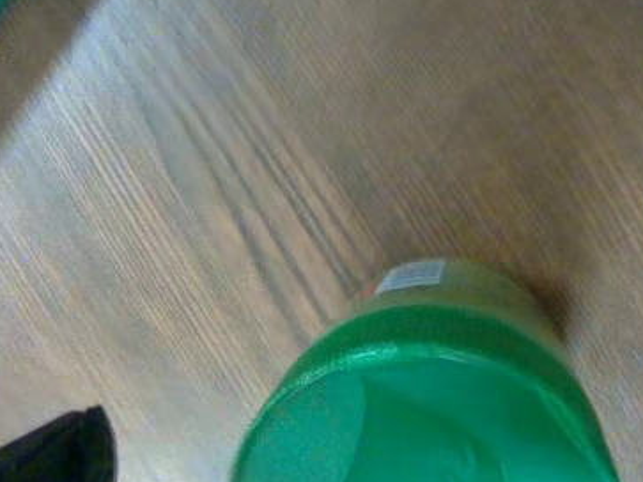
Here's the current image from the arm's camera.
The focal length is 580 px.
The range from the camera to the spot at x=555, y=186 is 156 millimetres.
The range from the camera to the spot at x=149, y=18 is 180 millimetres.
The range from the camera to the spot at x=640, y=256 is 152 millimetres.
The range from the camera to the spot at x=372, y=93 is 166 millimetres.
The range from the camera to the spot at x=477, y=413 is 100 millimetres.
The range from the camera to the spot at x=427, y=468 is 104 millimetres.
The spot at x=473, y=259 lies at roughly 164 millimetres from the camera.
